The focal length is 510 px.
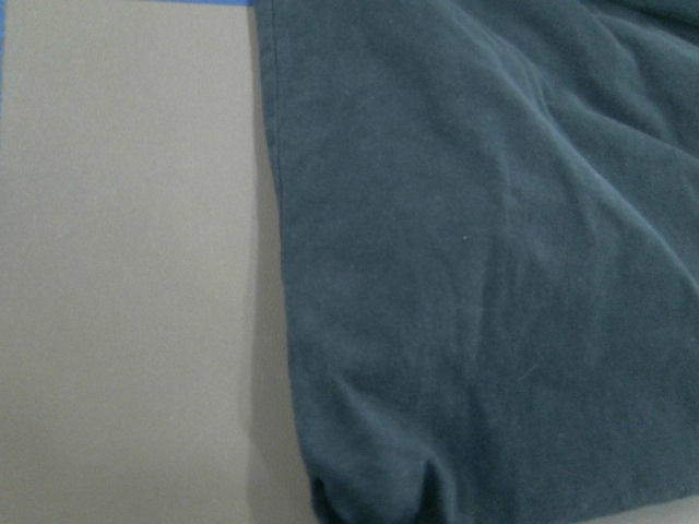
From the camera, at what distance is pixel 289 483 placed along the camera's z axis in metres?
0.16

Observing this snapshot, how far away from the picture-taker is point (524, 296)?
0.19 meters

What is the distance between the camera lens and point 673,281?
0.21 metres

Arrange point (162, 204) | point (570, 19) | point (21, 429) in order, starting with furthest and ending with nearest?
1. point (570, 19)
2. point (162, 204)
3. point (21, 429)

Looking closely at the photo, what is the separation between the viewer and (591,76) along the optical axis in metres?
0.23

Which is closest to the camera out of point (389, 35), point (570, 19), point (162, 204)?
point (162, 204)

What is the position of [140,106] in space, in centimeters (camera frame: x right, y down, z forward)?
(-7.8, -5.9, 19.0)

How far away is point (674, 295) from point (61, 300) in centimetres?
23.0

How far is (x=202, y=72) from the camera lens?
0.20 m

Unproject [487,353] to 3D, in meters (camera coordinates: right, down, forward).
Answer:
(0.049, 0.032, 0.182)

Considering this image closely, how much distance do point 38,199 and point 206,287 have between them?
6.4 cm

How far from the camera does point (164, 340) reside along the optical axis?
168mm

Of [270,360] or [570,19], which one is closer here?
[270,360]

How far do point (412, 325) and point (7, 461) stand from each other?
0.13 metres

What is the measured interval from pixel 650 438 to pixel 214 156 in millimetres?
195

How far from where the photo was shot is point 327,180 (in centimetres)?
18.9

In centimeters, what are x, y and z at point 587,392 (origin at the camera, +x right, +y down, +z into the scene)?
(8.8, 4.8, 19.0)

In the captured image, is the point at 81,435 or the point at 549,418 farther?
the point at 549,418

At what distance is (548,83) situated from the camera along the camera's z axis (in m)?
0.23

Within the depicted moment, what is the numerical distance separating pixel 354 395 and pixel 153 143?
11.6 centimetres

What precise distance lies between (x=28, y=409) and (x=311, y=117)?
0.14 metres

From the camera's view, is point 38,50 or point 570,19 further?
point 570,19

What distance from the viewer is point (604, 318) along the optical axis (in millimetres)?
199
